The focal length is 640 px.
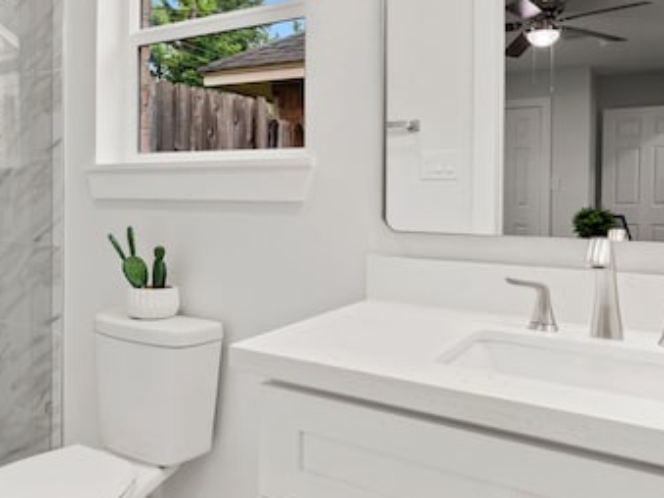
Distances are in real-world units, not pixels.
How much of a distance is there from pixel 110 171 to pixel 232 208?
1.62ft

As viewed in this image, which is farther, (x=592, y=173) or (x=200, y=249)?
(x=200, y=249)

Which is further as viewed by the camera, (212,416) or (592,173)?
(212,416)

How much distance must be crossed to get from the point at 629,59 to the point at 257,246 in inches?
37.9

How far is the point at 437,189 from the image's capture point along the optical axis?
1.45 meters

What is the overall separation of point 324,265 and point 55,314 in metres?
1.11

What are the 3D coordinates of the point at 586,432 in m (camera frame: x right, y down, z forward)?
(0.29, 0.21, 0.80)

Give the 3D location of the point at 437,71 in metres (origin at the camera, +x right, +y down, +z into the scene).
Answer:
(0.23, -0.40, 1.43)

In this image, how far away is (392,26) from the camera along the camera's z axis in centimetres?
145

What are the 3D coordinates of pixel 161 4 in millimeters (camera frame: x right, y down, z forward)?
(-579, -828, 2054)

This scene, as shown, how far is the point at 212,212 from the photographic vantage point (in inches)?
70.3

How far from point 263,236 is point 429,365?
831mm

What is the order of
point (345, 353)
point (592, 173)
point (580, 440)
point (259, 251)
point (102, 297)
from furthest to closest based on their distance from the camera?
point (102, 297) → point (259, 251) → point (592, 173) → point (345, 353) → point (580, 440)

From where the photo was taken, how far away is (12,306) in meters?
2.11

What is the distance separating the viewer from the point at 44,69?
207 centimetres

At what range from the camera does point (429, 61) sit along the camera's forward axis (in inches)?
56.3

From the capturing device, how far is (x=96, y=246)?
2057 mm

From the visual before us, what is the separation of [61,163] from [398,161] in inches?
49.8

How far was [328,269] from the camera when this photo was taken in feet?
5.26

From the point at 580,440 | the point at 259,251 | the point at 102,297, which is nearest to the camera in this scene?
the point at 580,440

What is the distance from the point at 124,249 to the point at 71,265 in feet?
0.91

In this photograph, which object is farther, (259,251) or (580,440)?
(259,251)

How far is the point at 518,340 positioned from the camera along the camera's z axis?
1.22m
